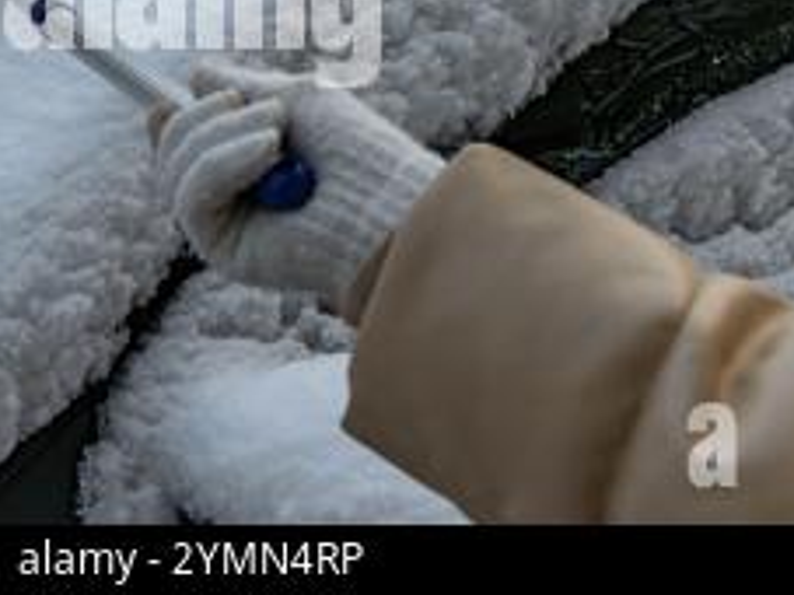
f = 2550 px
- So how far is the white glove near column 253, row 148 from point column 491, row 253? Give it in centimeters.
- Looks like 20 centimeters.
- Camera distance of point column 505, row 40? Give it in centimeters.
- Approximately 204 centimeters.
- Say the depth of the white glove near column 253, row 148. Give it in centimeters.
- That's 175 centimeters.
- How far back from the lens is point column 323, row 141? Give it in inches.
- It's about 70 inches away.
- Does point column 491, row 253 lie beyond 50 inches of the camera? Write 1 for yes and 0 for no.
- 1
